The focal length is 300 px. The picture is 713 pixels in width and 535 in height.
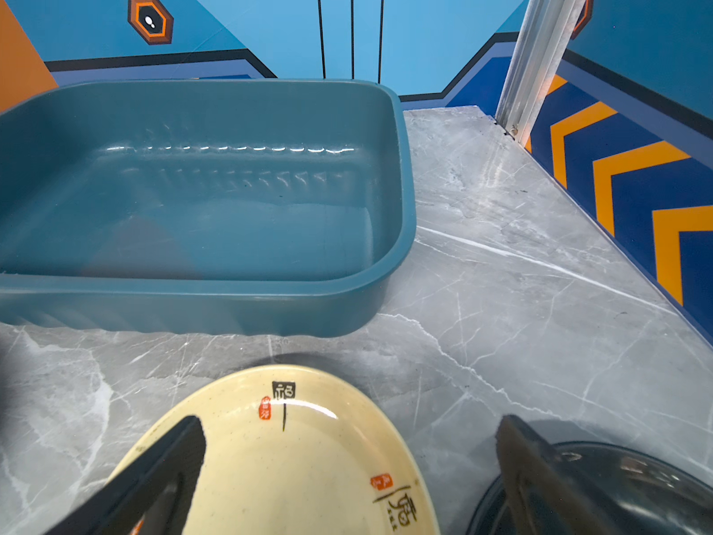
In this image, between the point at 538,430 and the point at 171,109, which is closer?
the point at 538,430

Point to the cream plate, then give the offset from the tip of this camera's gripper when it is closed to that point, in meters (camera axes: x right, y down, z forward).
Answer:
(301, 463), offset (-0.025, 0.047, 0.061)

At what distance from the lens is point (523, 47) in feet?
1.243

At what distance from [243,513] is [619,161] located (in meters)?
0.419

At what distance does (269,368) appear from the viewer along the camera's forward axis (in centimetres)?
17.1

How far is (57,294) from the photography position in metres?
0.137

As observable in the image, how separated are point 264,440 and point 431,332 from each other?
117 mm

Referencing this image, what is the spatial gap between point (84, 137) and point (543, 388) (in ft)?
1.519

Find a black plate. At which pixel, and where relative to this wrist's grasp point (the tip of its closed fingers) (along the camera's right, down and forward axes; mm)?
(624,486), offset (123, 43, 44)

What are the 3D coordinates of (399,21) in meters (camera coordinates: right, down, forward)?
(0.050, -0.276, 0.354)

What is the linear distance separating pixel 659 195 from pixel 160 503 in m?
0.401

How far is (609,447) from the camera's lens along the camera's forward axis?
0.146 metres

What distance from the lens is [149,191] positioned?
0.949ft

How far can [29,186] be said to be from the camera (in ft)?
0.870

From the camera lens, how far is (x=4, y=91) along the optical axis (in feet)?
1.123

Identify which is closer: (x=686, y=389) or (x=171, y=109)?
(x=686, y=389)

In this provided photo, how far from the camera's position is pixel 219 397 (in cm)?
16.3

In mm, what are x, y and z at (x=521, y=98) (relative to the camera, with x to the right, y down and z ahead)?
(226, -219, 414)

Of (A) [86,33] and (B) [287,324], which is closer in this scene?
(B) [287,324]
